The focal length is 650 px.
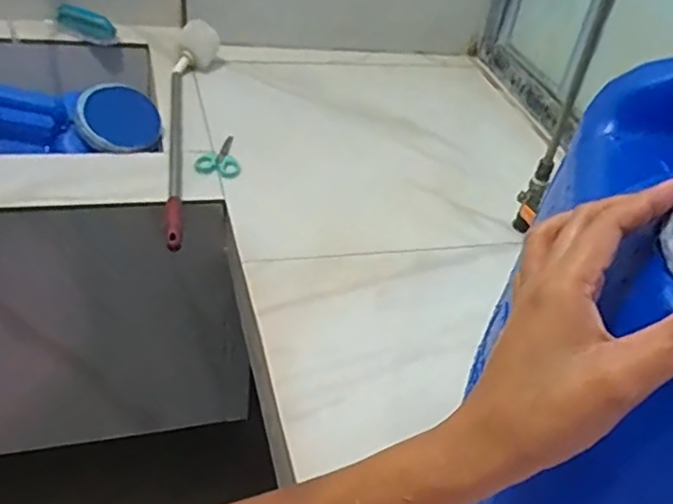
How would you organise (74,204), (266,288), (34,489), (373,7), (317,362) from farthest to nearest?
(373,7), (34,489), (74,204), (266,288), (317,362)

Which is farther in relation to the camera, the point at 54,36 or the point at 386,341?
the point at 54,36

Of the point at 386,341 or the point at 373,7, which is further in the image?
the point at 373,7

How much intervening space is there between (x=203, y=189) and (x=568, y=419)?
76.5 centimetres

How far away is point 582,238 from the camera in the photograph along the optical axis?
0.272 m

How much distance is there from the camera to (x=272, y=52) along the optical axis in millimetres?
1304

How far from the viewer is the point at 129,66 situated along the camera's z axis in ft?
4.267

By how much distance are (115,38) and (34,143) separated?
370 millimetres

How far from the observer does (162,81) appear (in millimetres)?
1179

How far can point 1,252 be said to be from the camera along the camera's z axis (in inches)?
33.94

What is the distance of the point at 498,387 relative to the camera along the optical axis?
10.26 inches

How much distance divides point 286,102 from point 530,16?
0.517 metres

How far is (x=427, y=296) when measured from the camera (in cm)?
80.3

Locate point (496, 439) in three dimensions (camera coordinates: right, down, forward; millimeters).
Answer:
(64, 76, 251)

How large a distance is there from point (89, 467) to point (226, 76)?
0.760 metres

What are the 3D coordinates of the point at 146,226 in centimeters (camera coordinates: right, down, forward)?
(-26.5, -3.1, 92.2)

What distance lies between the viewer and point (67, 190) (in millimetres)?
875

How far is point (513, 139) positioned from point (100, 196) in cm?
80.9

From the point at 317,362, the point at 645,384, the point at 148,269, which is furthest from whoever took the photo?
the point at 148,269

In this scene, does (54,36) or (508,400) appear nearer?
(508,400)

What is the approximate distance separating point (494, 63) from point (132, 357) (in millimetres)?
906

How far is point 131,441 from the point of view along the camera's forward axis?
1175 millimetres

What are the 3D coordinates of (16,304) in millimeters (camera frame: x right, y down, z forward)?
(-451, 79, 925)
